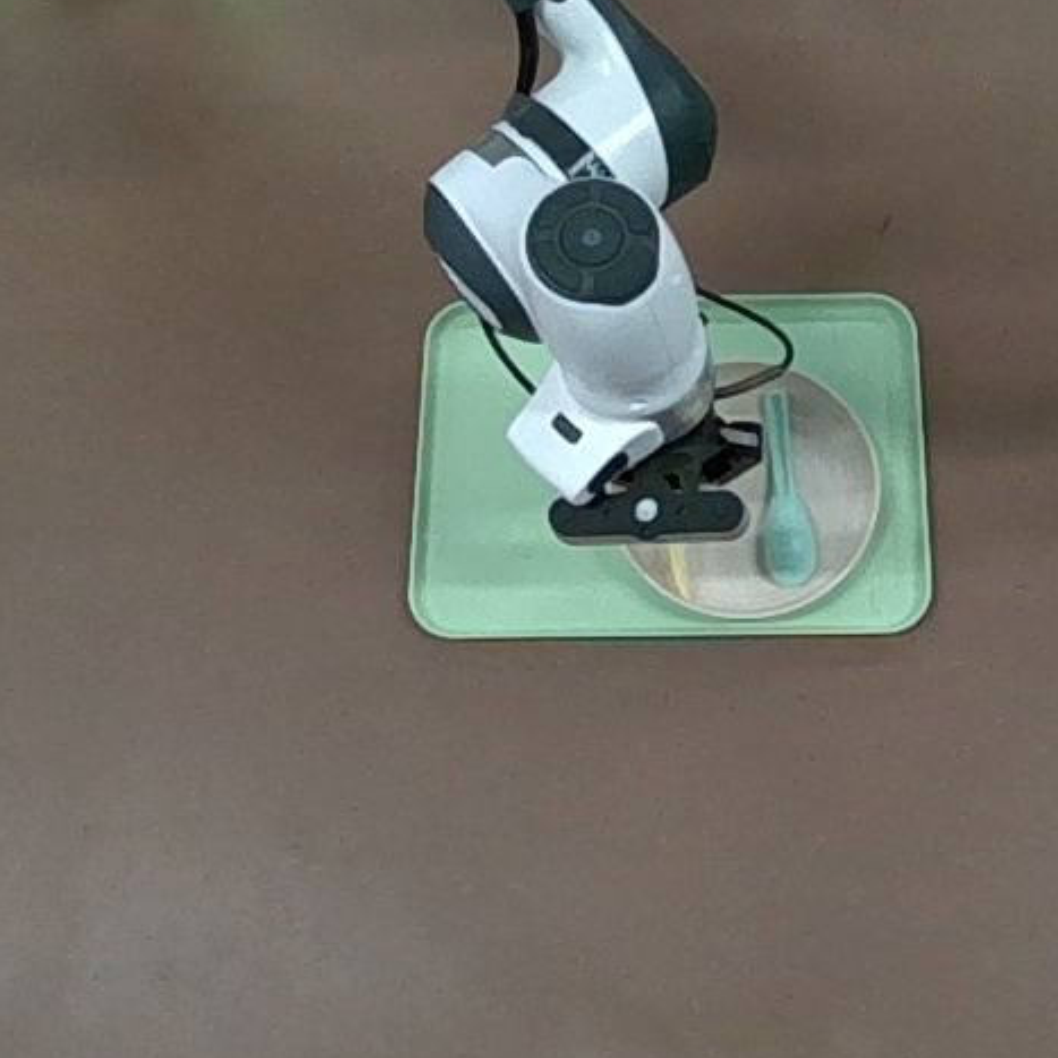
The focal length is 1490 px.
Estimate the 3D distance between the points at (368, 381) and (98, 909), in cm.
42.2
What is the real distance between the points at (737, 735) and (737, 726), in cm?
0.6
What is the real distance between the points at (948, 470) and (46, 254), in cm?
74.4
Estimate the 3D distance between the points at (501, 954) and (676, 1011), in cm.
12.4
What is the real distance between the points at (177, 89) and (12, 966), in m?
0.698
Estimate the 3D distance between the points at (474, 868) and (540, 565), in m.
0.219
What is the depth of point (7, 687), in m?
1.085
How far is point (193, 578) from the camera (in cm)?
111.6
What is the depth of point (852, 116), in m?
1.241
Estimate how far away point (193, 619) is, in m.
1.103
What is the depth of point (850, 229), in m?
1.207
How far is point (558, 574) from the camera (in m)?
1.104
